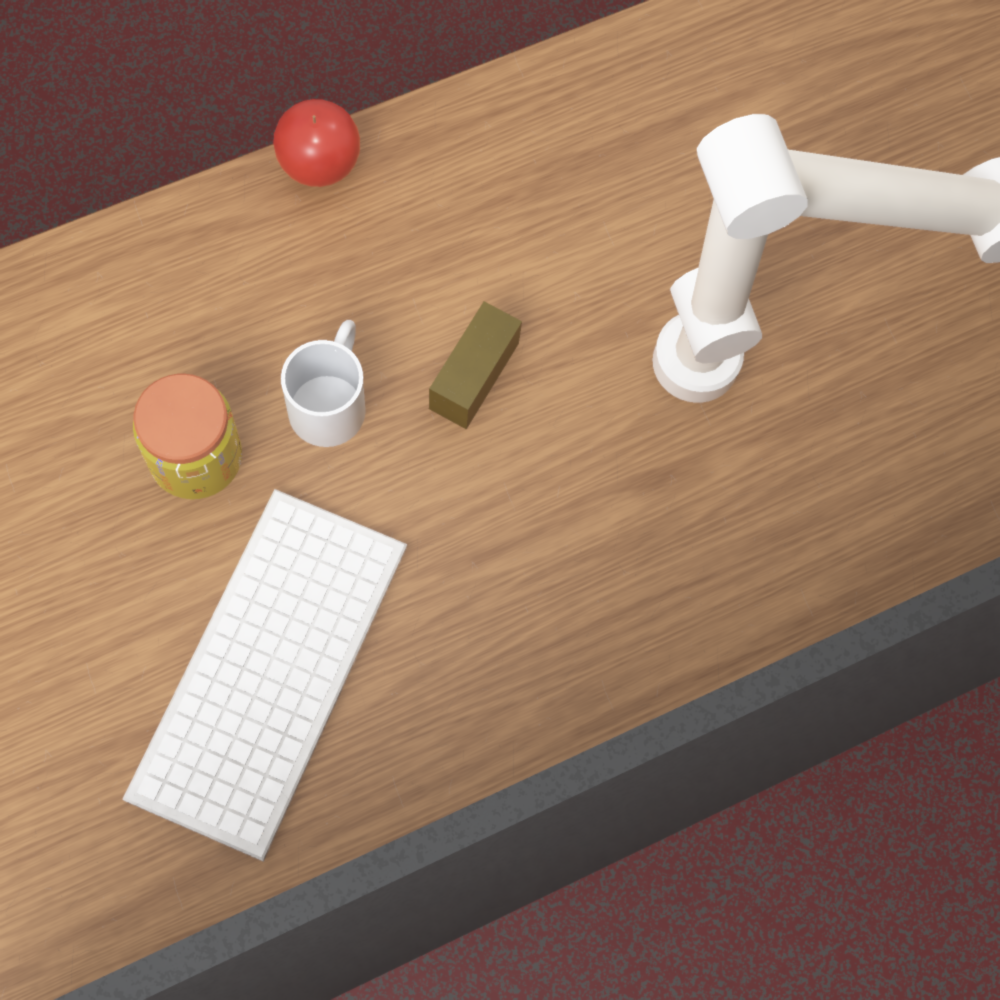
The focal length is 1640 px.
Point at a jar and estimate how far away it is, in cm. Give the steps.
Location: (187, 436)
Opposite edges: (142, 454), (233, 418)
Apparent span = √((233 - 142)² + (454 - 418)²) = 98 px
True span ≈ 8.3 cm
Distance from the camera = focal length · true span / apparent span = 1640 · 8.3 / 98 = 138.9 cm
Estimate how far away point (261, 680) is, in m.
1.419
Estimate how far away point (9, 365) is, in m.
1.513
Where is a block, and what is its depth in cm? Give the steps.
Location: (474, 365)
Opposite edges: (443, 416), (506, 313)
Apparent span = √((506 - 443)² + (416 - 313)²) = 121 px
True span ≈ 11.0 cm
Distance from the camera = focal length · true span / apparent span = 1640 · 11.0 / 121 = 149.1 cm
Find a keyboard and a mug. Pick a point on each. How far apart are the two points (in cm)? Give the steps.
Keyboard: at (266, 675), depth ≈ 141.8 cm
Mug: at (325, 389), depth ≈ 151.6 cm
Difference across the image ≈ 25.7 cm
Depth difference = 151.6 - 141.8 = 9.8 cm
Total distance = √(difference across the image² + depth difference²) = √(25.7² + 9.8²) = 27.5 cm
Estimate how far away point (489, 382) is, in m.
1.499
